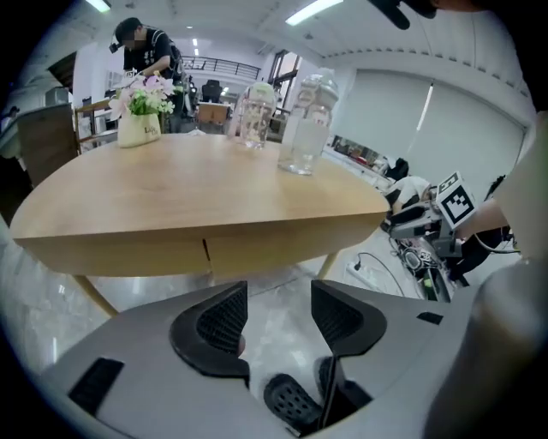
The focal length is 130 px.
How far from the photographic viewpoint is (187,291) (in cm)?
38.2

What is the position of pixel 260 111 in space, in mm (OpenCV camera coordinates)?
(-46, -288, 288)

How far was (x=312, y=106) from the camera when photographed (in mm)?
162

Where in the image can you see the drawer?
(282, 248)

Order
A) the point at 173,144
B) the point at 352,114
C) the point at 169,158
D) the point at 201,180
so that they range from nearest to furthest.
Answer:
the point at 201,180 < the point at 169,158 < the point at 173,144 < the point at 352,114

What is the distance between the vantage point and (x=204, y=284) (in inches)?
16.60

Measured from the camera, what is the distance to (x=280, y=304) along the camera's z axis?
1.458ft

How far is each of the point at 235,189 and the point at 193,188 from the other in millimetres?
46

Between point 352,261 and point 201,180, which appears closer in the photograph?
point 201,180

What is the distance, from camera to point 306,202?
0.507ft

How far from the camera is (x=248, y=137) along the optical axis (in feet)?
1.080

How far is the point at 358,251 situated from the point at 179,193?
963 millimetres

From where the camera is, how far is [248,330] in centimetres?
34.9

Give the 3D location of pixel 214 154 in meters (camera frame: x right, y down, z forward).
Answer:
(-0.121, -0.122, 0.220)

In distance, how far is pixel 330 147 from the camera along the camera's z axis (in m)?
2.758

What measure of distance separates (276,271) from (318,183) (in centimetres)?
45.4

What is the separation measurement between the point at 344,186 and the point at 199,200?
10.64 inches

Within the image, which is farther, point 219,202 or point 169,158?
point 169,158
